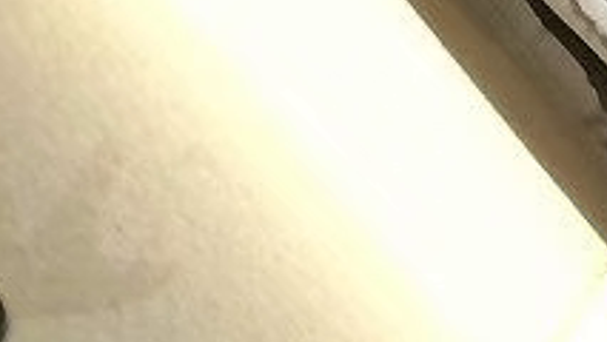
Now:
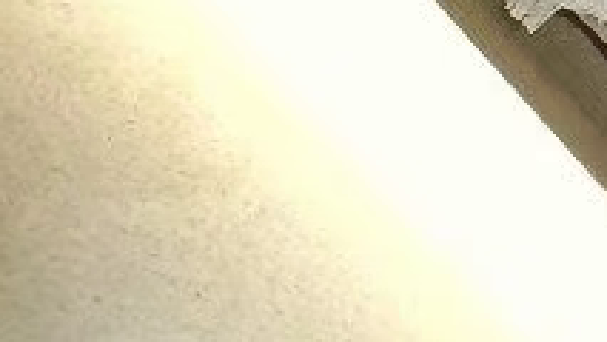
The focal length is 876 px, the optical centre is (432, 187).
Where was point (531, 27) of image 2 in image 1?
out of view
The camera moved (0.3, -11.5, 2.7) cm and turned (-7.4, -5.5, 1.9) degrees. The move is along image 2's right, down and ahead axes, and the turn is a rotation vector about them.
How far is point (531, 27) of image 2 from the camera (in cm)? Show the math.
In image 1: out of view, so can't triangulate
Depth ~ 49.1 cm
